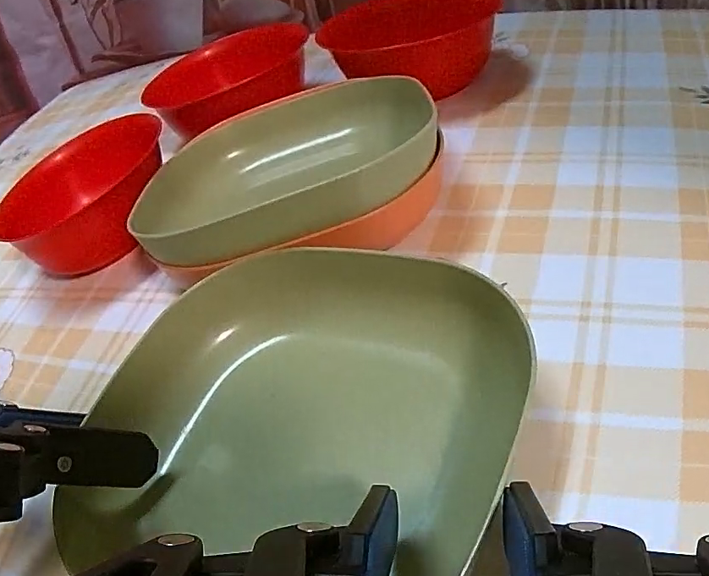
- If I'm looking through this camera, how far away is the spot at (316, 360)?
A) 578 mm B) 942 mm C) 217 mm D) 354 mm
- C
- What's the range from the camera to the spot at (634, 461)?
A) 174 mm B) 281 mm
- A
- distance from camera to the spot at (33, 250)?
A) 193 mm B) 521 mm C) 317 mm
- C
